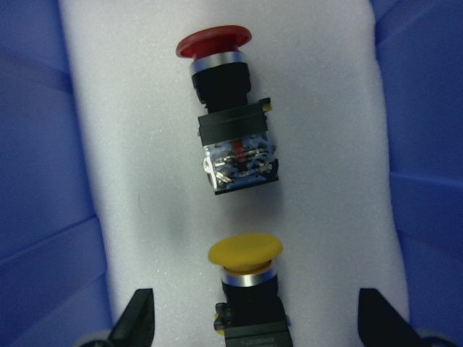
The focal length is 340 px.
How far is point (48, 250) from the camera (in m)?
0.15
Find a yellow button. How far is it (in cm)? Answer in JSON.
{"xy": [243, 253], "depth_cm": 16.9}
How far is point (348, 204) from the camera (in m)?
0.19
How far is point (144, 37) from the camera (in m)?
0.19
